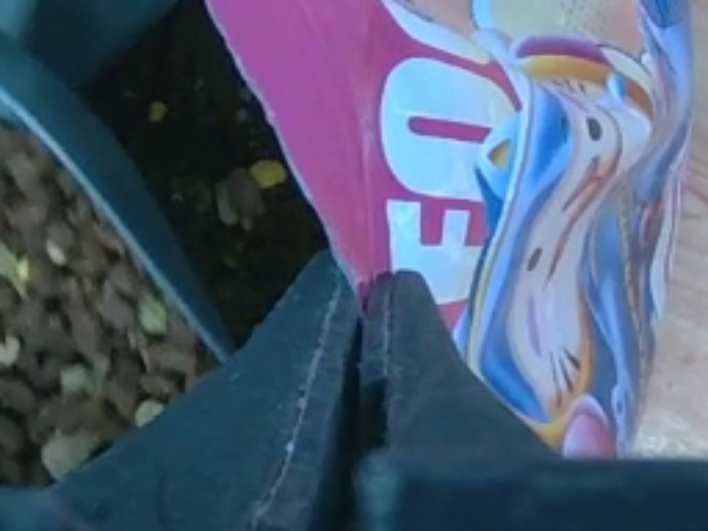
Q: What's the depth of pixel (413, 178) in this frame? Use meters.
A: 0.152
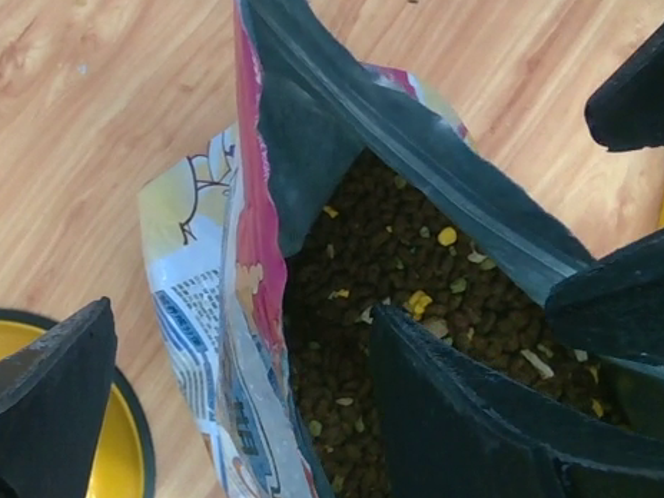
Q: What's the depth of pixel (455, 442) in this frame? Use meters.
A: 0.095
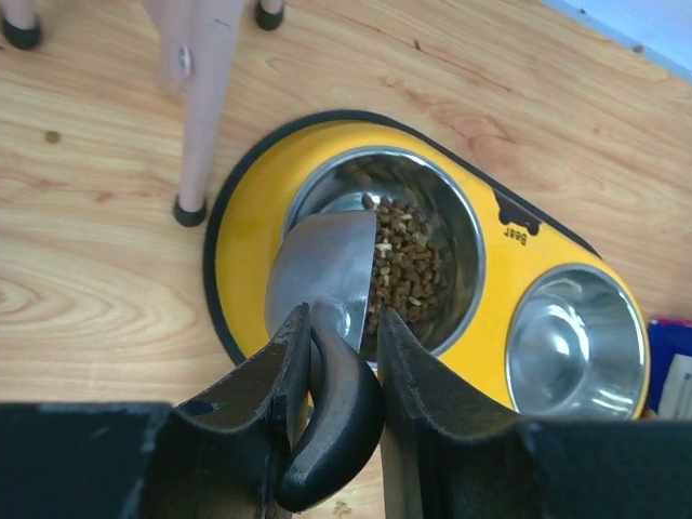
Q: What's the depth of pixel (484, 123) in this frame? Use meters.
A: 0.382
